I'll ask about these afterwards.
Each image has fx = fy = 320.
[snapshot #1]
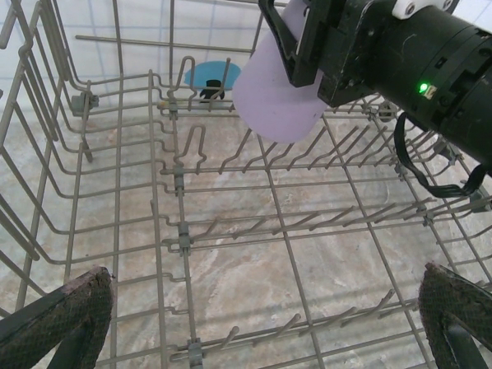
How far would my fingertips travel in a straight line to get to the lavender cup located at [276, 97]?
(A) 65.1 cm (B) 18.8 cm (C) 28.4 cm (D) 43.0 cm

(B)

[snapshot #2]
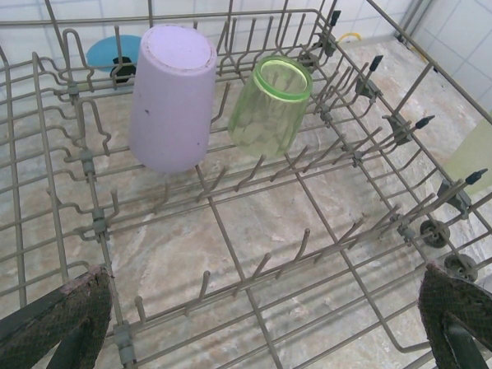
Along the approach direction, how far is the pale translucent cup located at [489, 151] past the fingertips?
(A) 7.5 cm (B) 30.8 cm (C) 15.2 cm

(B)

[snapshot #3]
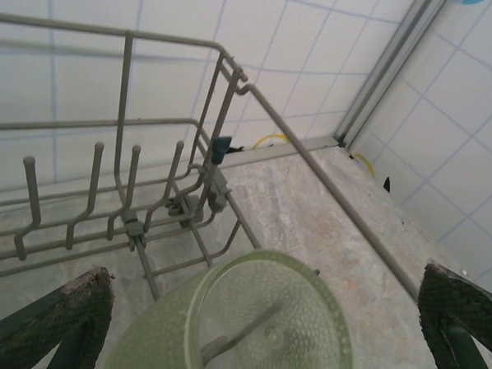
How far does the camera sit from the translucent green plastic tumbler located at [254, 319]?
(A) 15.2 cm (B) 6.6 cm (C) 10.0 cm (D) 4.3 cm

(C)

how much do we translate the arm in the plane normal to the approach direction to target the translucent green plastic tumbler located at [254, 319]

Left: 0.4 cm, then down: 1.4 cm

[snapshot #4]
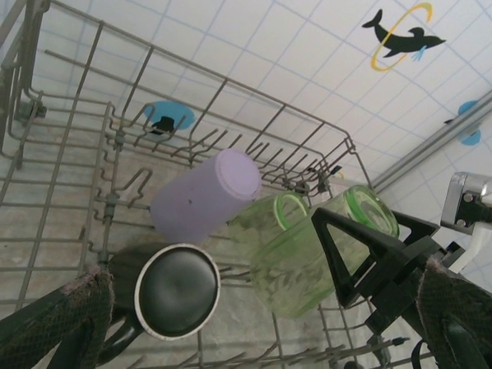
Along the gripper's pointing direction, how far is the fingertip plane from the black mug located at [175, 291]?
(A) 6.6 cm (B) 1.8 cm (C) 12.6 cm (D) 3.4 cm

(C)

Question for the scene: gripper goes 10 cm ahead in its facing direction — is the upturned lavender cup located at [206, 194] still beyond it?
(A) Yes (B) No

(A)

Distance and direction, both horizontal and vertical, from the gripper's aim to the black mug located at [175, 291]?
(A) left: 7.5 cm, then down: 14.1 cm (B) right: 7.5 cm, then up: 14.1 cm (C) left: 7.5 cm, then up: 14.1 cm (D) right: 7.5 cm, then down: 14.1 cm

(A)

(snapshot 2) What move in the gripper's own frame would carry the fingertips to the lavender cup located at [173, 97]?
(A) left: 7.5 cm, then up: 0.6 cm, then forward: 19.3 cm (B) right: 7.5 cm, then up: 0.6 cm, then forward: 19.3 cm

(A)

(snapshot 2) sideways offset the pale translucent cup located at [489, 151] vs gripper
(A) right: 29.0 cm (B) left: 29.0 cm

(A)

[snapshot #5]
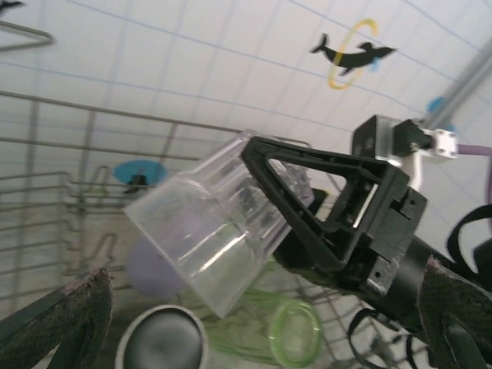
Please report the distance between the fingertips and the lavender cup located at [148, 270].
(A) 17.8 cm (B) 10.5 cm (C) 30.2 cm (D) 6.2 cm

(C)

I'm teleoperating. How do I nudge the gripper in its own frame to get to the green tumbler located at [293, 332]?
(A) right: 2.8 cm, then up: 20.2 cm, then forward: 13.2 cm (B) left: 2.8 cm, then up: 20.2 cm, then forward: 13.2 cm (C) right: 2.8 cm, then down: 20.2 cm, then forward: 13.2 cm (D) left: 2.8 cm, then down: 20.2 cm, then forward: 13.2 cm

(C)

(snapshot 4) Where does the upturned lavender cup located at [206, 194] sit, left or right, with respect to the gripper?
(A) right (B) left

(B)

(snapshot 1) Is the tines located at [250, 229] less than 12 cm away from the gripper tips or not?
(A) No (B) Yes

(A)

